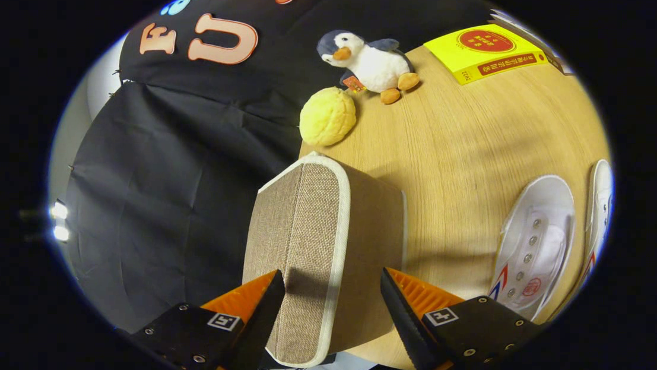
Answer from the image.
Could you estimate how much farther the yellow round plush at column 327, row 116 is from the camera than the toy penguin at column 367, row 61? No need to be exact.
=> 10 cm
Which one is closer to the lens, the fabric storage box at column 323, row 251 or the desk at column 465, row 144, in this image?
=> The fabric storage box
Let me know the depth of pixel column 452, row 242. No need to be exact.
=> 21 cm
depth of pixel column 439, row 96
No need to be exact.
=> 28 cm
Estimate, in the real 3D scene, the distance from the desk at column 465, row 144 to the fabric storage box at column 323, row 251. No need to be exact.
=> 26 cm
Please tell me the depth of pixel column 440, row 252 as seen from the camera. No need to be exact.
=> 21 cm
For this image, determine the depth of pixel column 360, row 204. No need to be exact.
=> 19 cm
